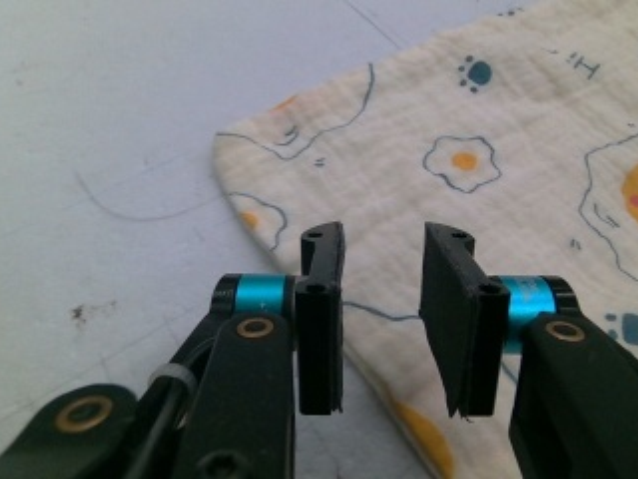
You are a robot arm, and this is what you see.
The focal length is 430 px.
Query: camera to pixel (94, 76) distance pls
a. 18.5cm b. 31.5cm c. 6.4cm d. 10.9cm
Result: a
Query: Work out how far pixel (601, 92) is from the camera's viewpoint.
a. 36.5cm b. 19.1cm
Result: b
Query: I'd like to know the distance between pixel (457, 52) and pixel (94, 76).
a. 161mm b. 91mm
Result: a
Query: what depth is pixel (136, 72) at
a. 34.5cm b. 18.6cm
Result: b
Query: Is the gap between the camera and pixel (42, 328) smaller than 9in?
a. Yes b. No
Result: a
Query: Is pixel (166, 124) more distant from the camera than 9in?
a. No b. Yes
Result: a
